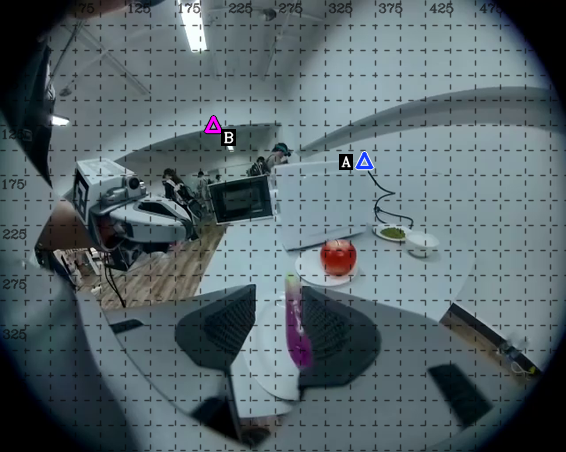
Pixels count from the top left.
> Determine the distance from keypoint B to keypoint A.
2.57 metres
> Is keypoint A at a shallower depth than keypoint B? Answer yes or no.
yes
